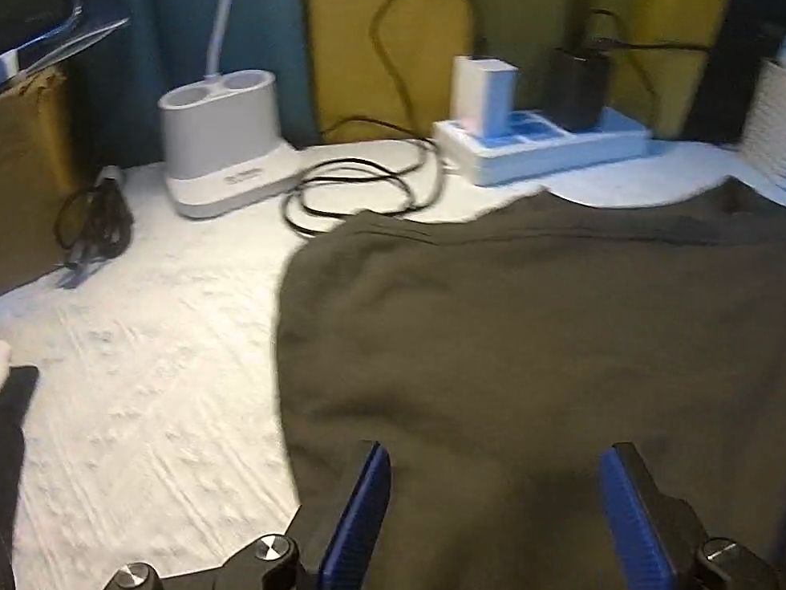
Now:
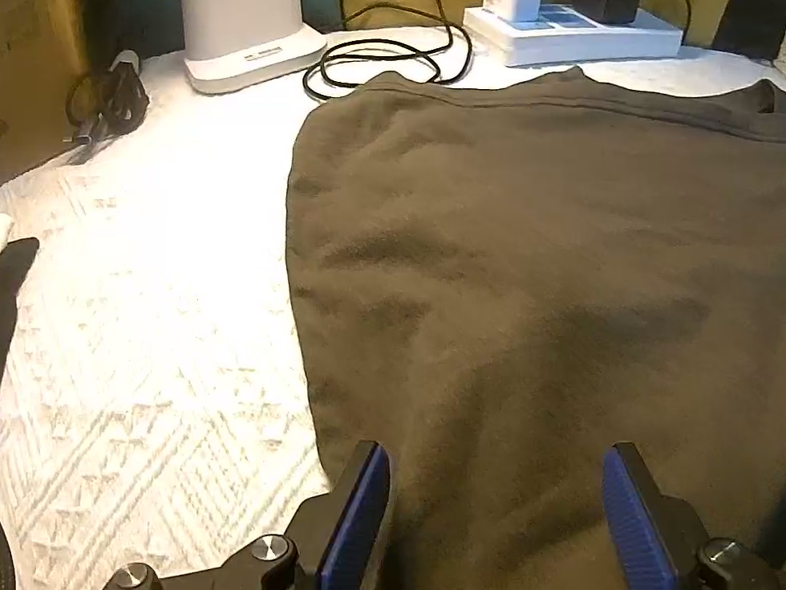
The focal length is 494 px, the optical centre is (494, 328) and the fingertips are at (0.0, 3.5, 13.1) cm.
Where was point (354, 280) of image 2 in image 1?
[342, 432]
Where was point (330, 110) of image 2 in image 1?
[309, 256]
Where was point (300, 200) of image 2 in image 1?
[287, 352]
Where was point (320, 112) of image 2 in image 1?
[301, 259]
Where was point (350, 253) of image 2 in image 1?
[339, 411]
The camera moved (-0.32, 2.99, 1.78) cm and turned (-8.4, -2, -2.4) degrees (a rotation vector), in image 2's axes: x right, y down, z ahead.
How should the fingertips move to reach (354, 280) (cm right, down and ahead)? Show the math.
In image 1: (342, 432)
Lens distortion: too large to triangulate
Depth by eye ≈ 16.8 cm
Right of the camera ≈ -4.9 cm
Down from the camera ≈ -1.7 cm
Offset = (right, down, depth) - fingertips = (-4.9, -1.7, 16.8) - (0.0, 3.5, 13.1) = (-4.9, -5.2, 3.7) cm
Between the fingers? no
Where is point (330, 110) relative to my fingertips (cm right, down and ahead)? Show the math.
In image 1: (309, 256)
Lens distortion: too large to triangulate
Depth by eye ≈ 21.6 cm
Right of the camera ≈ -8.1 cm
Down from the camera ≈ -10.7 cm
Offset = (right, down, depth) - fingertips = (-8.1, -10.7, 21.6) - (0.0, 3.5, 13.1) = (-8.1, -14.2, 8.5) cm
Between the fingers? no
